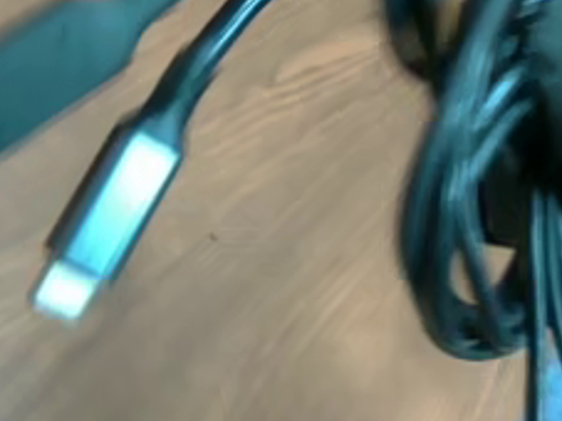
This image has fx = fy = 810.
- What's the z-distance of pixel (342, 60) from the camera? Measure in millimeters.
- 825 millimeters
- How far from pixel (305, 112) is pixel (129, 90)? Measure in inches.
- 7.4 inches
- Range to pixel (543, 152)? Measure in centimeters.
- 18.1 centimeters
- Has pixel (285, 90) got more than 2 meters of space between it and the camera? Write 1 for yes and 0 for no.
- 0
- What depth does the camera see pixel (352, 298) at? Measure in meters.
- 0.707 meters
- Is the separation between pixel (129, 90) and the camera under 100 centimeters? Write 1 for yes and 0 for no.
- 1
